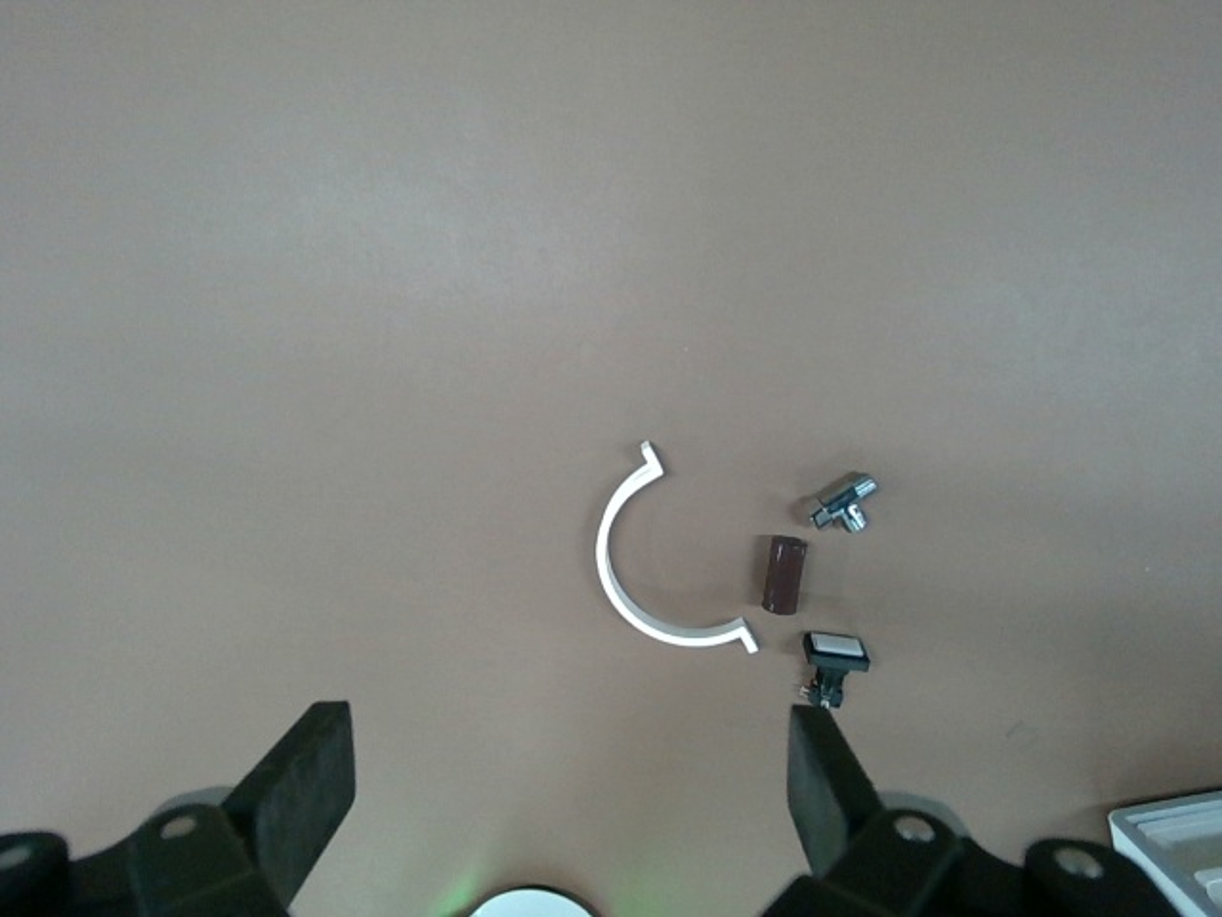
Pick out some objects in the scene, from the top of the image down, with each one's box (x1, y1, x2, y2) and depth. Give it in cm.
- white curved plastic part: [596, 441, 758, 653], 62.6 cm
- black plastic part: [762, 535, 808, 615], 61.1 cm

